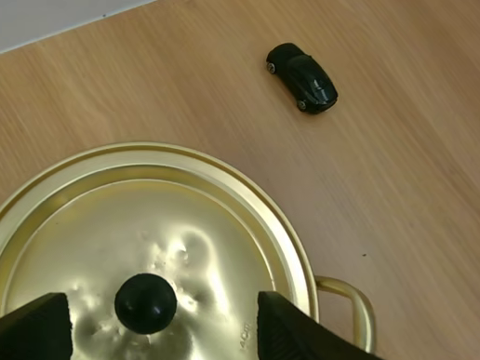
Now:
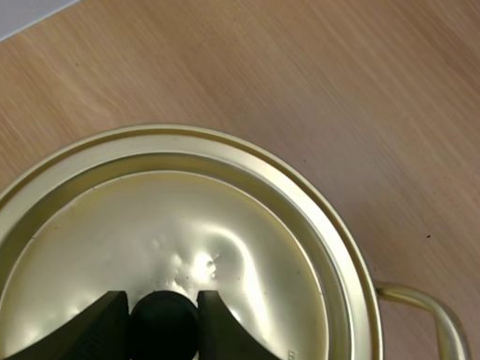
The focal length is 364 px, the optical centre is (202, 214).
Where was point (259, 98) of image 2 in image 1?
[236, 123]
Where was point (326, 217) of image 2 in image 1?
[274, 222]
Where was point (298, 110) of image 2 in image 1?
[268, 137]
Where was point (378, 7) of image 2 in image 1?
[343, 62]
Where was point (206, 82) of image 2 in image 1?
[193, 104]
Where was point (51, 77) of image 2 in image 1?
[60, 83]
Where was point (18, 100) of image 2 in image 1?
[28, 98]
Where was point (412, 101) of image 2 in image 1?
[363, 142]
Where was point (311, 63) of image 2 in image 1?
[283, 100]
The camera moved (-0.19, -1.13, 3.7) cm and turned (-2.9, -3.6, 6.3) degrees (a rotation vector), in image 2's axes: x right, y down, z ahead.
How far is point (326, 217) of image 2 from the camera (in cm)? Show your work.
In image 1: (274, 222)
Lens distortion: small
Without the rotation = (274, 222) rotated by (2.9, 3.6, -6.3) degrees = (298, 194)
Disparity in x = 298 - 326 = -28 px
Pixels from centre = 298 - 202 = 96 px
Depth = (focal length × move right - pixels from centre × move ahead) / disparity = (364 × (-0.19) - 96 × 3.7) / (-28) = (-69.16 - 355.2) / (-28) = -424.36 / (-28) = 15.2 cm
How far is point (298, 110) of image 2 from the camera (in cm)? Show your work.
In image 1: (268, 137)
Lens distortion: small
Without the rotation = (268, 137) rotated by (2.9, 3.6, -6.3) degrees = (283, 108)
Disparity in x = 283 - 298 = -15 px
Pixels from centre = 283 - 202 = 81 px
Depth = (focal length × move right - pixels from centre × move ahead) / disparity = (364 × (-0.19) - 81 × 3.7) / (-15) = (-69.16 - 299.7) / (-15) = -368.86 / (-15) = 24.6 cm
